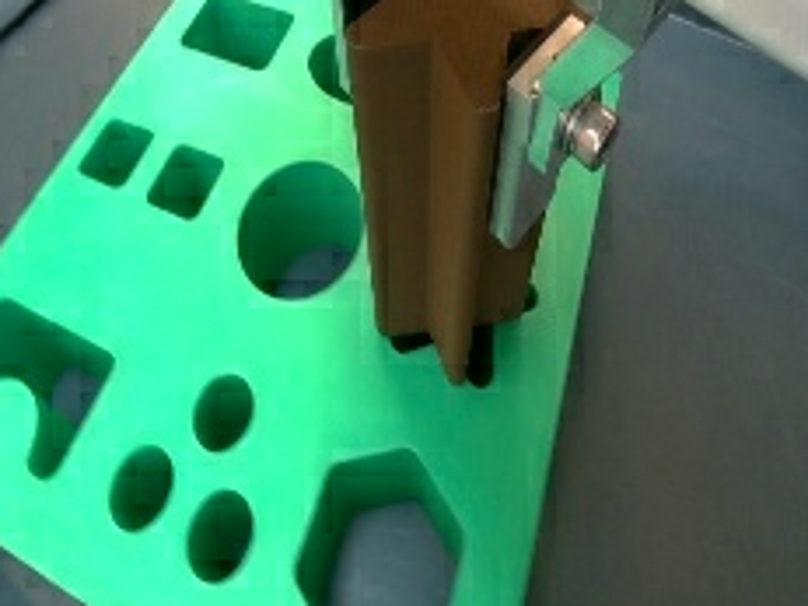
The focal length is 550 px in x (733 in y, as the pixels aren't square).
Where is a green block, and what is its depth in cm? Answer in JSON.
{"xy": [204, 474], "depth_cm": 18.4}
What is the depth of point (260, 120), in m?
0.253
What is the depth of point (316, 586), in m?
0.199
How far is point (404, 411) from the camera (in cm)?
19.1
